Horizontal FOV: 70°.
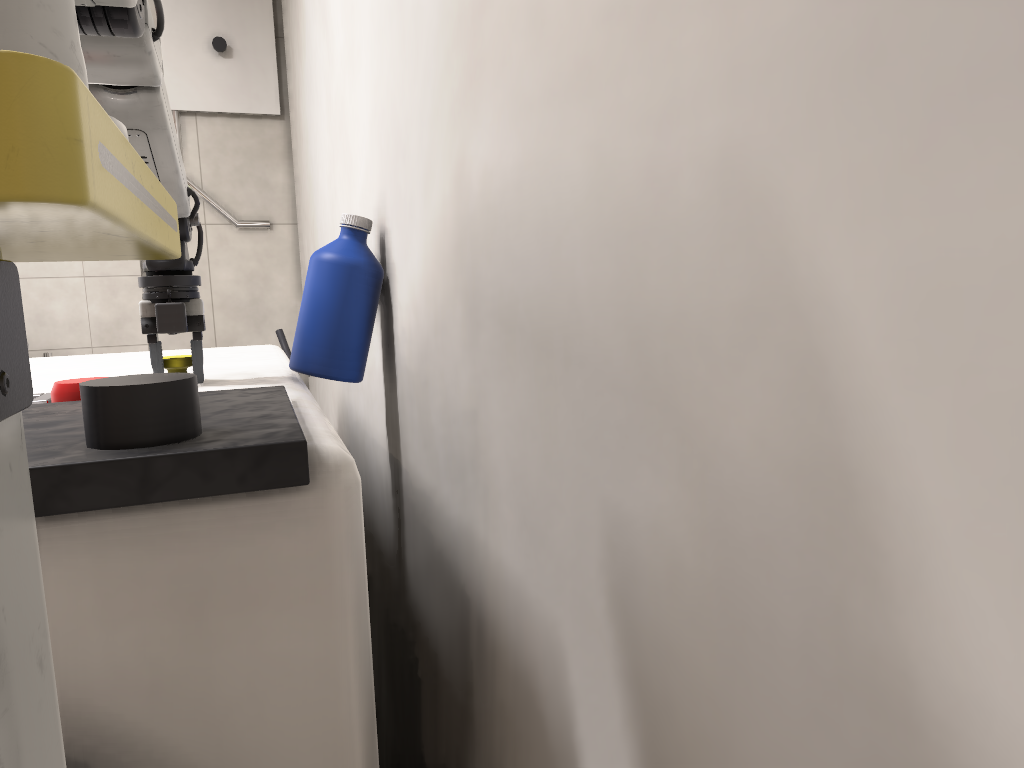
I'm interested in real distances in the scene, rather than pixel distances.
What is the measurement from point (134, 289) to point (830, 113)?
2.46 metres

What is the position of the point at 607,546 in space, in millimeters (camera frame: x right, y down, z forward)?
(53, 91, 406)

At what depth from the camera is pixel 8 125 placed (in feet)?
0.48

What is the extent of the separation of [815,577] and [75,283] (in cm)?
249.7

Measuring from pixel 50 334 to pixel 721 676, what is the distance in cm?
246.6

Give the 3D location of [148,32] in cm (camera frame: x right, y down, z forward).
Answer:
(-30.8, -29.8, 61.5)

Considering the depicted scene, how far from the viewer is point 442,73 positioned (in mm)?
647

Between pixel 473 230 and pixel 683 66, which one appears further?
pixel 473 230

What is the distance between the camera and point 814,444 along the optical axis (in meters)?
0.25

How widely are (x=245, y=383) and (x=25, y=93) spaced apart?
2.563ft

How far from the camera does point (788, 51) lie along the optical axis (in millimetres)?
246

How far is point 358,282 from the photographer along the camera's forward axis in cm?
94.3

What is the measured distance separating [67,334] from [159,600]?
214.3 centimetres

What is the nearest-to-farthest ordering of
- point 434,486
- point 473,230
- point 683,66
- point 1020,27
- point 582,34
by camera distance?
point 1020,27 < point 683,66 < point 582,34 < point 473,230 < point 434,486

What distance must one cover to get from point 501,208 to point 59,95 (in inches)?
15.42

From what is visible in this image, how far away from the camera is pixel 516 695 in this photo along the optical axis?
583 millimetres

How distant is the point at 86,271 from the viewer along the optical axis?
2.25m

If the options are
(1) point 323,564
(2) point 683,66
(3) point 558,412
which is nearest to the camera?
(2) point 683,66

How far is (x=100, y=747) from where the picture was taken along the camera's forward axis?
0.47 meters

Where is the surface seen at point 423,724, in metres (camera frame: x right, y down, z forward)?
(-0.119, 0.459, 0.977)

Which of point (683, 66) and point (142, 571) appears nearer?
point (683, 66)

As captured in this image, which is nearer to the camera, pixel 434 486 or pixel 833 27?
pixel 833 27

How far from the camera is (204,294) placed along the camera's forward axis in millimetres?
2383
